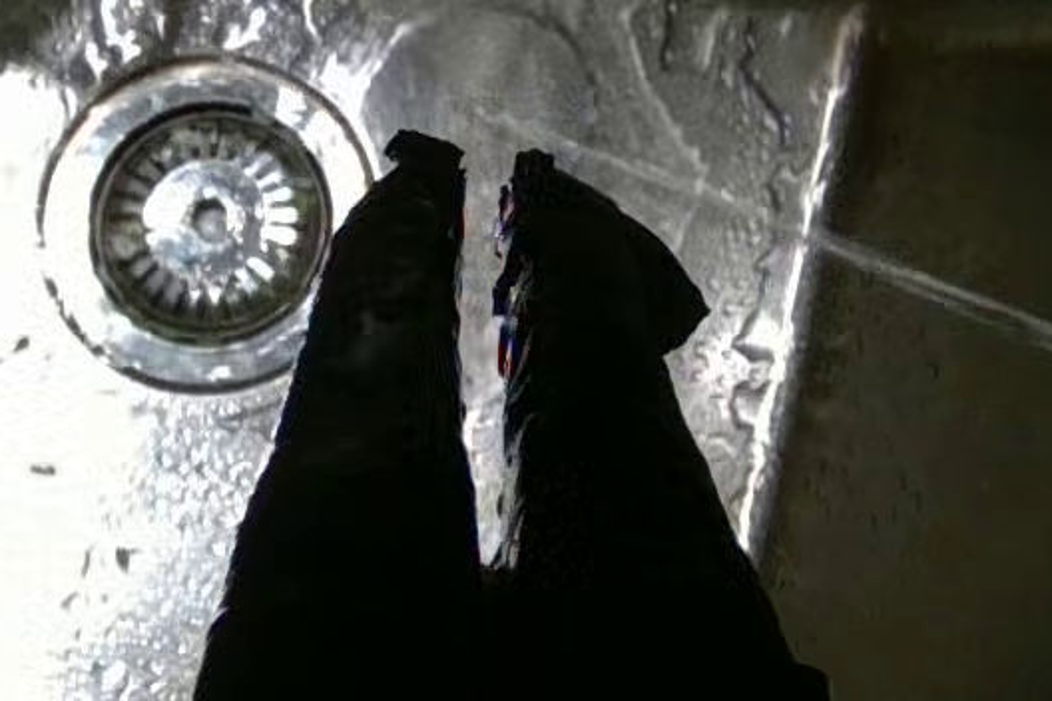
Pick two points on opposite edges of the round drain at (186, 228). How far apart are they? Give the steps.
True span ≈ 11.9 cm
Edges: (128, 373), (253, 65)
Span in the image = √((253 − 128)² + (373 − 65)²) = 332 px
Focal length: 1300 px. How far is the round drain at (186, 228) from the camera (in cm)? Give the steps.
Depth = focal length × true span ÷ span in the image = 1300 × 11.9 ÷ 332 = 46.6 cm
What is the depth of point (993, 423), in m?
0.408
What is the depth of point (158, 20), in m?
0.444
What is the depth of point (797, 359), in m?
0.503
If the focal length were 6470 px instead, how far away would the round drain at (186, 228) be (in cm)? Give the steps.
Depth = focal length × true span ÷ span in the image = 6470 × 11.9 ÷ 332 = 231.9 cm
